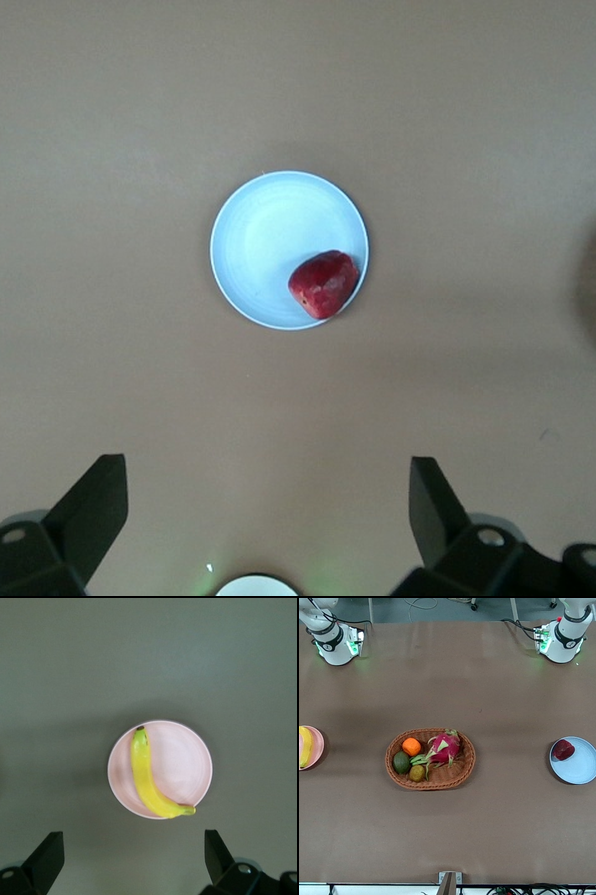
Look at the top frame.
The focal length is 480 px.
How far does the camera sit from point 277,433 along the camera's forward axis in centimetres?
67.4

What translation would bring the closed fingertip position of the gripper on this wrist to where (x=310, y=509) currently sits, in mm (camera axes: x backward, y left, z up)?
(-529, -29, -243)

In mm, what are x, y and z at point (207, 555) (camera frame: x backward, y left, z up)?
(-713, 135, -386)

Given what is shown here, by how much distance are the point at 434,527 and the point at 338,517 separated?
627 millimetres

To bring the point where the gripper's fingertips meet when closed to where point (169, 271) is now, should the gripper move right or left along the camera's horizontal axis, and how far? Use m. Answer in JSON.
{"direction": "left", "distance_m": 0.161}

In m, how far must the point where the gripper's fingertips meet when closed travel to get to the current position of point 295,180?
0.488

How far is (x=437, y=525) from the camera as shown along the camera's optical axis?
117mm

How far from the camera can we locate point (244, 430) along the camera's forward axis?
67.6cm

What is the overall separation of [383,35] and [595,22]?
0.250 m

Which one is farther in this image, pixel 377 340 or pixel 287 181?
pixel 377 340

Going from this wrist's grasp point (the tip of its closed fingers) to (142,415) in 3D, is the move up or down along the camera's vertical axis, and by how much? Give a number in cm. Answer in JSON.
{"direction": "down", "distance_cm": 10.2}

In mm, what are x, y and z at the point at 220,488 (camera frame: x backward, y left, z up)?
(-693, 113, -277)

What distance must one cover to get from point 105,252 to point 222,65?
28.6cm

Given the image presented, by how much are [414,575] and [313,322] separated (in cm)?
54.0

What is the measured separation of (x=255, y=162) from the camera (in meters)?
0.615

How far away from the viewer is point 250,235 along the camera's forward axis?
2.048 ft

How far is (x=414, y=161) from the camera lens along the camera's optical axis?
0.606 m

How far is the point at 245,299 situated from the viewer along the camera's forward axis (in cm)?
63.1

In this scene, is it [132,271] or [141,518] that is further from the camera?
[141,518]

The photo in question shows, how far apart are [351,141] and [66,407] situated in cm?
54.0

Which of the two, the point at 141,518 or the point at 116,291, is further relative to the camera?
the point at 141,518

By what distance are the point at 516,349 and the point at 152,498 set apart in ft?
1.829

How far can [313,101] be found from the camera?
600 mm

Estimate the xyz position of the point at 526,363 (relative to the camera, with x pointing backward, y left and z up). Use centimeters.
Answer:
(-64.2, -30.6, -8.7)

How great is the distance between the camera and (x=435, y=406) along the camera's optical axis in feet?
2.156
